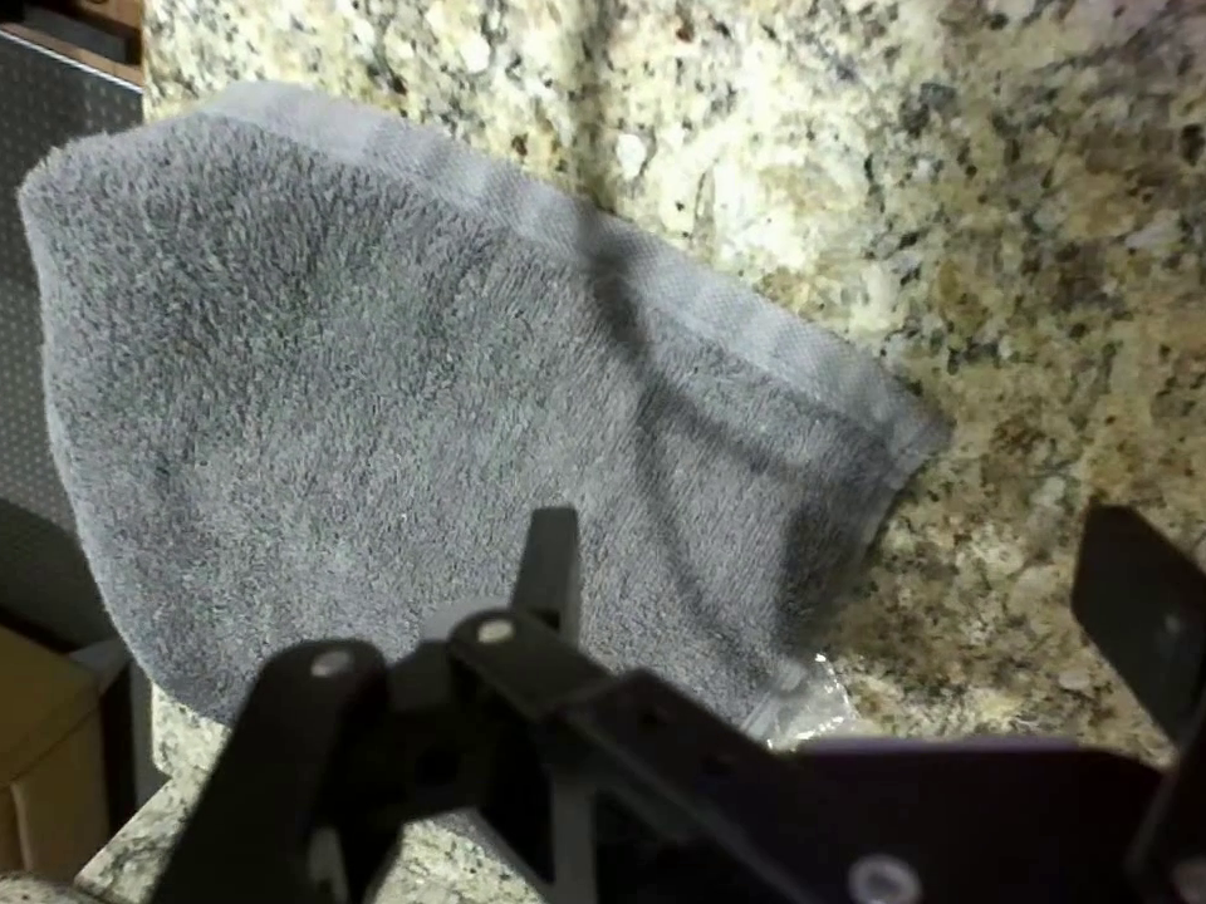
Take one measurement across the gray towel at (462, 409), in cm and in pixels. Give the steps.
Actual span ≈ 32.5 cm
Opposite edges: (46, 396), (946, 426)
Span in the image = sqrt((946 - 46)^2 + (426 - 396)^2) = 900 px
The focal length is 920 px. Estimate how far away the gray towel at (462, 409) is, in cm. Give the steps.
Distance from the camera = focal length * actual span / span in the image = 920 * 32.5 / 900 = 33.2 cm
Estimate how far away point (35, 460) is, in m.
1.66
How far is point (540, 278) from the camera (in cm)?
29.1
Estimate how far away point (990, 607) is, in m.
0.32
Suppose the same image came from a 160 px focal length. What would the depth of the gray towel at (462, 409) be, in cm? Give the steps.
Distance from the camera = focal length * actual span / span in the image = 160 * 32.5 / 900 = 5.8 cm
